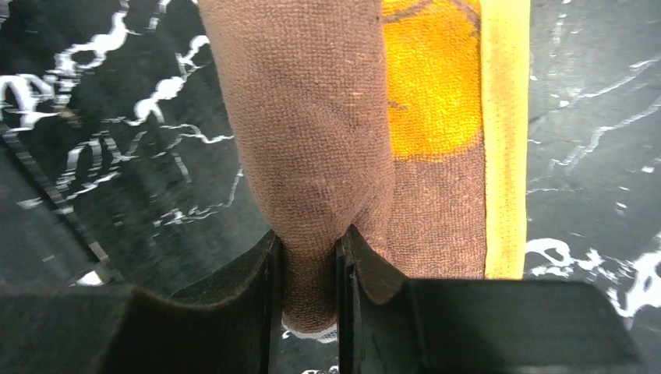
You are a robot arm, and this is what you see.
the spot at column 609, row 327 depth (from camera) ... 3.2 cm
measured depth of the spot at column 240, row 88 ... 10.8 cm
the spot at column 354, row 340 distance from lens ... 7.6 cm
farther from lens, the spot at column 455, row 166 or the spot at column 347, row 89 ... the spot at column 455, row 166
